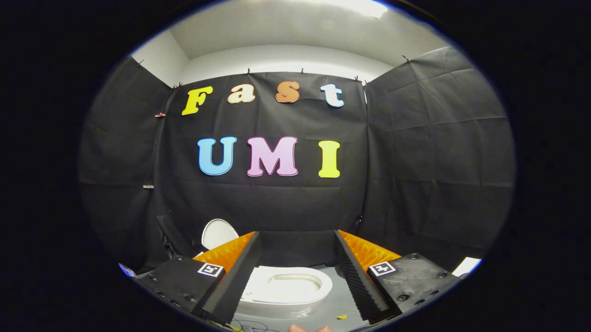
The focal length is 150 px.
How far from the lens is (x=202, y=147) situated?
0.986 metres

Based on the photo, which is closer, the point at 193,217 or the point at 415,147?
the point at 415,147

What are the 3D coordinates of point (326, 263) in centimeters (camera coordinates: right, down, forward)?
(25.4, 102.8, 110.8)

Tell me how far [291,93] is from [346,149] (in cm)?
70.1

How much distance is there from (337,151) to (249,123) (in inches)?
28.27

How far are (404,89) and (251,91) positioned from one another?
4.049 feet

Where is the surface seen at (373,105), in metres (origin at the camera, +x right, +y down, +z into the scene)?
(0.635, -0.617, 1.051)

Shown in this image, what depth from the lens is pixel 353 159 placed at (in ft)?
3.669

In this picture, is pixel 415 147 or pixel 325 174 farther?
pixel 325 174

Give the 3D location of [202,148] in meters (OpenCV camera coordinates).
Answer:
(-0.768, -0.179, 0.988)

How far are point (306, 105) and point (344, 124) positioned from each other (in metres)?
0.360

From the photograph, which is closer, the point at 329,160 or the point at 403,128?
the point at 403,128

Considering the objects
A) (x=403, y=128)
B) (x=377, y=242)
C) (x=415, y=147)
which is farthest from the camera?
(x=377, y=242)

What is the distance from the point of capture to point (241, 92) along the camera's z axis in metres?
1.045

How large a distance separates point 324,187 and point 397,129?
2.421ft

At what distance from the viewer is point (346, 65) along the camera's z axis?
4.005ft

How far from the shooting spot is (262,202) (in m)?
1.045

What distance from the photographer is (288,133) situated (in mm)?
1078

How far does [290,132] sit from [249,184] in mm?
532

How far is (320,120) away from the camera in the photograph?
1.108 metres

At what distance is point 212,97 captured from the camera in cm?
100.1

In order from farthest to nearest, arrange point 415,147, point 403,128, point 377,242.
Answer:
point 377,242
point 403,128
point 415,147

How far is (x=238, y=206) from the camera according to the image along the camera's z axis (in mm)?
1022
